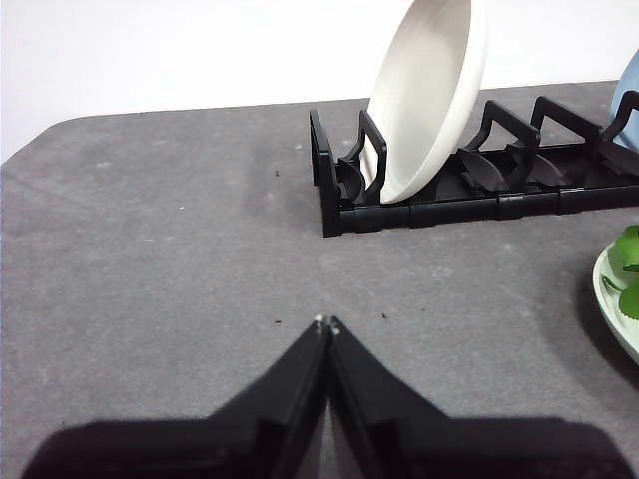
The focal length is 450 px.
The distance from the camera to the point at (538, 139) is 379 mm.
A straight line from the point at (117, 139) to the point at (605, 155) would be 605 mm long.
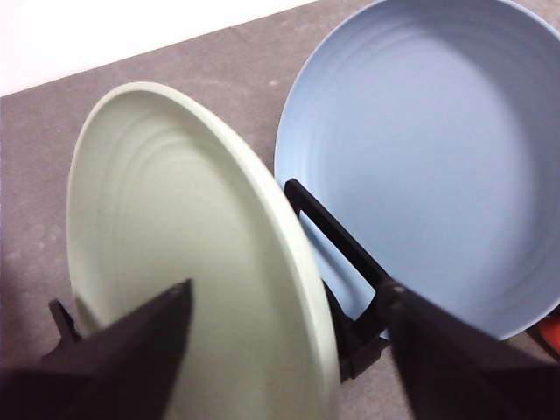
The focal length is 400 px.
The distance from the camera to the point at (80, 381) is 72 mm.
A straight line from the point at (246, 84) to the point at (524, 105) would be 333 mm long.
